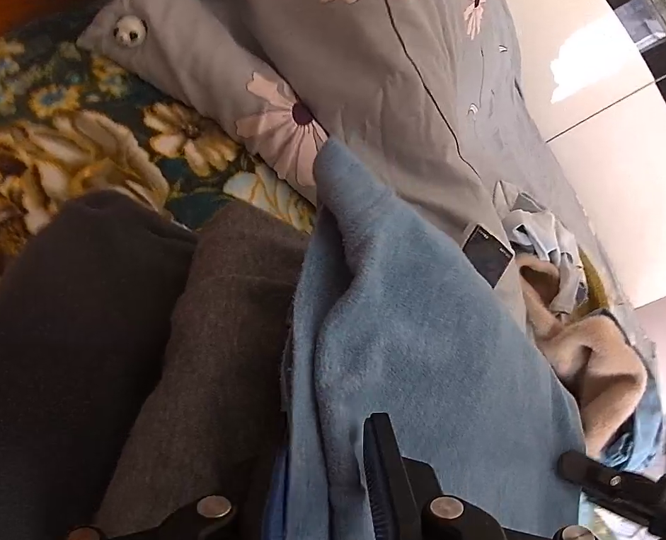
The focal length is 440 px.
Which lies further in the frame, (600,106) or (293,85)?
(600,106)

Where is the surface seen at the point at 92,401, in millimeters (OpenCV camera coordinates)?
(-82, 44, 127)

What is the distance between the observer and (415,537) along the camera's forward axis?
6.9cm

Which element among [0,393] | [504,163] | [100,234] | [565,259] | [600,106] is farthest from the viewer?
[600,106]

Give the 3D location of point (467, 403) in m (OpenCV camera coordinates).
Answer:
(0.052, 0.051, 0.157)

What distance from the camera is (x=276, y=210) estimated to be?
414mm

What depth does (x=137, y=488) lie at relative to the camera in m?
0.105

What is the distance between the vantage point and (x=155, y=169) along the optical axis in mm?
335

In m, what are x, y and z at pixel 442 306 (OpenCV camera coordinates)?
(0.040, 0.013, 0.154)

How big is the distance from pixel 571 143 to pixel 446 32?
1.321 m

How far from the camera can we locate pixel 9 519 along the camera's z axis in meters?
0.090

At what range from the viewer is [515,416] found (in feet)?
0.603

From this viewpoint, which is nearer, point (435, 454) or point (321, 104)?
point (435, 454)

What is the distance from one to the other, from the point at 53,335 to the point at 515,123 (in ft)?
3.719

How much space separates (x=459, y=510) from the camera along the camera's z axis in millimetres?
72

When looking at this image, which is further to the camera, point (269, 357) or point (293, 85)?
point (293, 85)

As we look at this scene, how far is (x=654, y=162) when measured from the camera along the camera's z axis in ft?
4.310

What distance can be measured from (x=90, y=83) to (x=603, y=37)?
157.9cm

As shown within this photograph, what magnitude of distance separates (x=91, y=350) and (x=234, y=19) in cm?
36.1

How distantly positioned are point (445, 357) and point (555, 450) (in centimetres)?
13.6

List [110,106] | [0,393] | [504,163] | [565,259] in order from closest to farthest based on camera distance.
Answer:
[0,393] < [110,106] < [565,259] < [504,163]

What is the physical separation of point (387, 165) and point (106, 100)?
0.267 m

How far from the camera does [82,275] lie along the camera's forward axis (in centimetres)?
15.6
